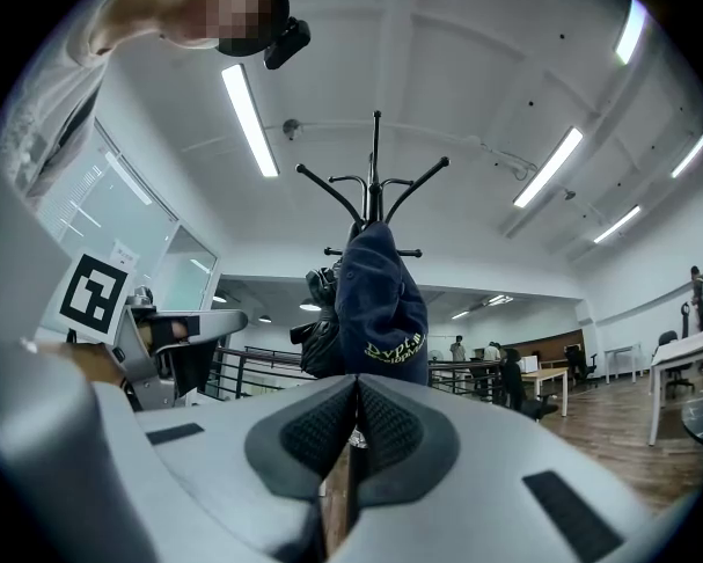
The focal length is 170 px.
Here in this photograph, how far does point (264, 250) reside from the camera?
294.2cm

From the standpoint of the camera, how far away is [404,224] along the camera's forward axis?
10.092 feet

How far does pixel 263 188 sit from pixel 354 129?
1.736m

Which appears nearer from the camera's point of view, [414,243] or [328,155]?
[328,155]

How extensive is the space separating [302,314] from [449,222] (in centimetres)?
446.8

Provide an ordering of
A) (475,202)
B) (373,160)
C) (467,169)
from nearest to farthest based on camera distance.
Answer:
(373,160) → (467,169) → (475,202)

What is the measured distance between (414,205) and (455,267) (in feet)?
4.317

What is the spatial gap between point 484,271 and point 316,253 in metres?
3.110

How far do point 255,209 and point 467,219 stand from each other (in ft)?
13.243

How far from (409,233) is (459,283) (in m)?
1.248

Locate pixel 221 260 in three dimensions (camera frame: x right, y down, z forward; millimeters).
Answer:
(-2366, -397, 2780)

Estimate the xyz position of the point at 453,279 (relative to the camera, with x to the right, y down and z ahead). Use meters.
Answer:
(1.751, -0.034, 2.748)

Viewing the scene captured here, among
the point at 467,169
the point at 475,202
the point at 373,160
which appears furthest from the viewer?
the point at 475,202

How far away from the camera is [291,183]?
2.610 m

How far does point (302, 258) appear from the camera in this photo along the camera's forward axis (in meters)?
2.907

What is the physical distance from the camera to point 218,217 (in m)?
2.834

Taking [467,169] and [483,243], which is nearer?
[467,169]

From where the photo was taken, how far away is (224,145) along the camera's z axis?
185.2 centimetres

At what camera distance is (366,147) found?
2.119m

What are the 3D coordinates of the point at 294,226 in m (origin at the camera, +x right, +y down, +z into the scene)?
(-1.078, -1.045, 3.169)

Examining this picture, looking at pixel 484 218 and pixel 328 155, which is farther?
pixel 484 218

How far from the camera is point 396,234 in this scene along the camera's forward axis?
303.4 centimetres

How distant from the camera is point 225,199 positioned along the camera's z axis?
8.861 ft
